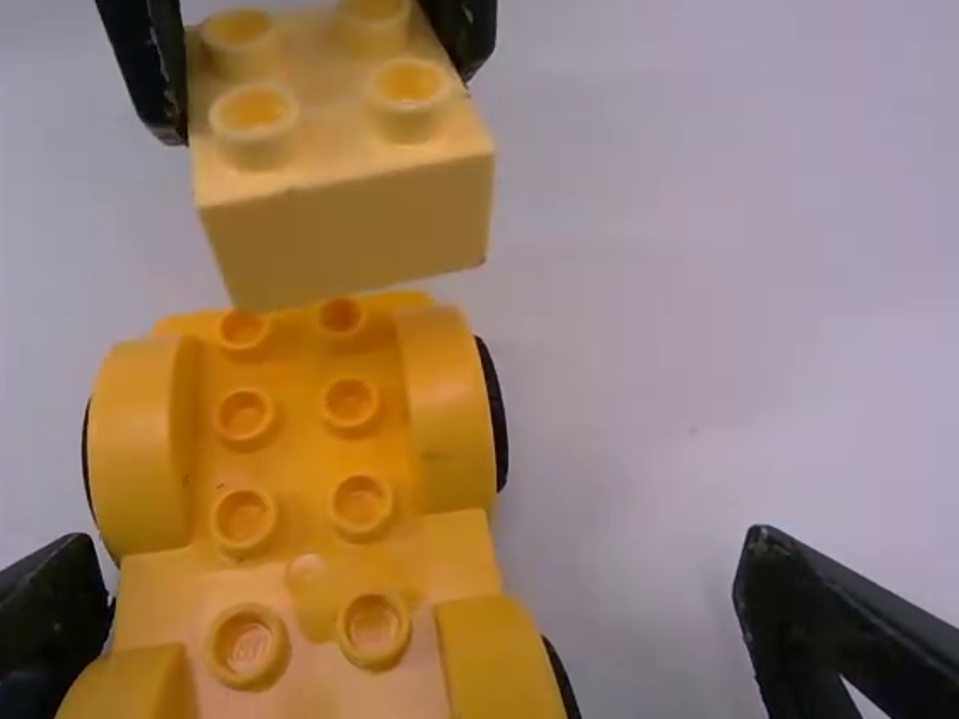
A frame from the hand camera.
sideways + vertical offset from gripper axis to the yellow block at pixel x=343, y=149
Report lengths in mm. Answer in a sentence. Aiming the tool tip at the yellow block at pixel x=343, y=149 without moving forward requires 9 mm left and 58 mm up.
